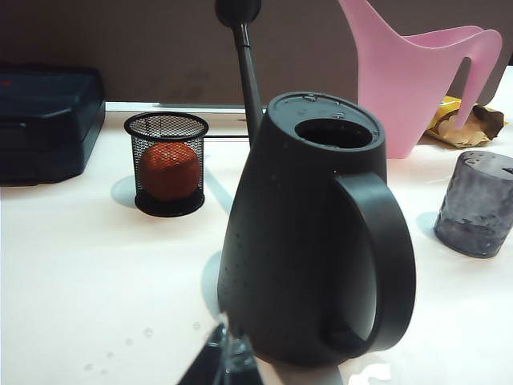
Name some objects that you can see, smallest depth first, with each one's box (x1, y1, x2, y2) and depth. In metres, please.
1. black watering can: [216, 0, 415, 366], 0.230 m
2. gray cup: [434, 151, 513, 258], 0.390 m
3. black mesh cup: [124, 112, 208, 217], 0.393 m
4. red ball: [139, 142, 200, 201], 0.403 m
5. black case: [0, 68, 105, 185], 0.438 m
6. pink watering can: [338, 0, 502, 158], 0.548 m
7. yellow snack bag: [426, 96, 506, 148], 0.742 m

